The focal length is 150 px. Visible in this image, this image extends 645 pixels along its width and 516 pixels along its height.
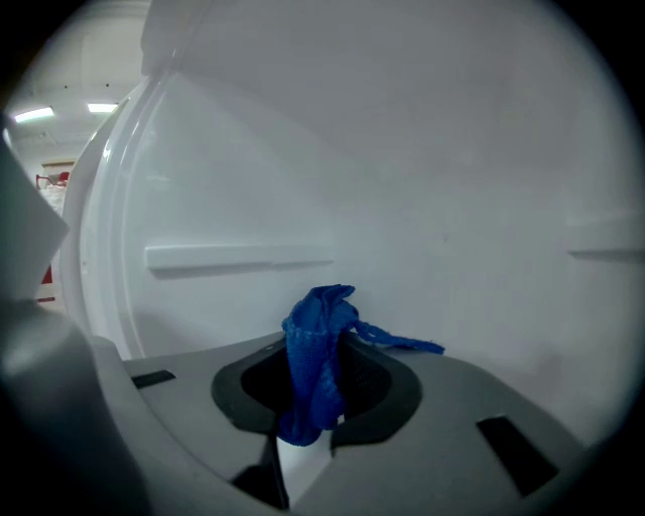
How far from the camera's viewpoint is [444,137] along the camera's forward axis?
86 millimetres

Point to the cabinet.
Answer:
(424, 170)

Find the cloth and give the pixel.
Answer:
(314, 312)

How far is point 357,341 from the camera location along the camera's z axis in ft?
0.280
